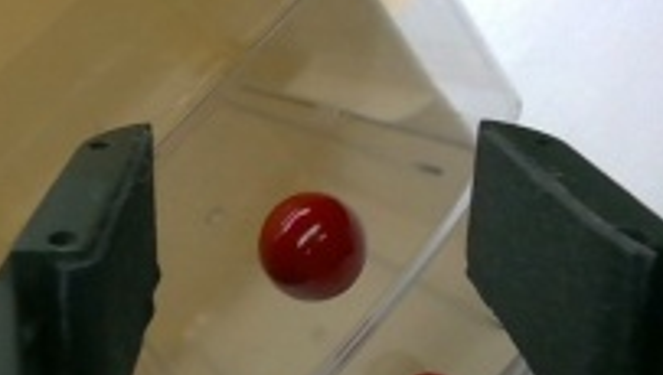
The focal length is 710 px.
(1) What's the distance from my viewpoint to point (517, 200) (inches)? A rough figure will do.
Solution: Approximately 4 inches.
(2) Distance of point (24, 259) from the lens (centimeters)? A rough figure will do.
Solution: Approximately 7 centimeters.
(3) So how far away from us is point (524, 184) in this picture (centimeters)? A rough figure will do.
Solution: Approximately 9 centimeters.
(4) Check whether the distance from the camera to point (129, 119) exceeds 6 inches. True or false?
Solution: True.
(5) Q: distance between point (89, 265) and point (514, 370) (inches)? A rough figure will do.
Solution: Approximately 8 inches.
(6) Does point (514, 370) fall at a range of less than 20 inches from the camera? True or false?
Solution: True.
